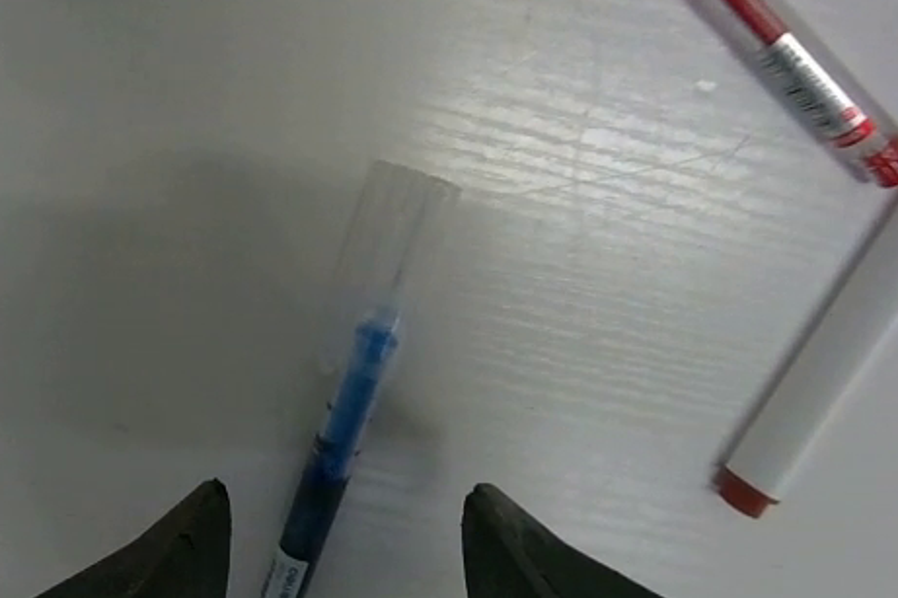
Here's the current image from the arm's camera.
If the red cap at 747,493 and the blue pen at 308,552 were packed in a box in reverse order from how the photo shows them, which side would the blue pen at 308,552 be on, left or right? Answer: right
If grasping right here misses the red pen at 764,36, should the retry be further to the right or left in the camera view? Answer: right
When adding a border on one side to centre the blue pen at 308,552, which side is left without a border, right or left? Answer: right
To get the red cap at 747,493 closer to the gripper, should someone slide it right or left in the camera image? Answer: left
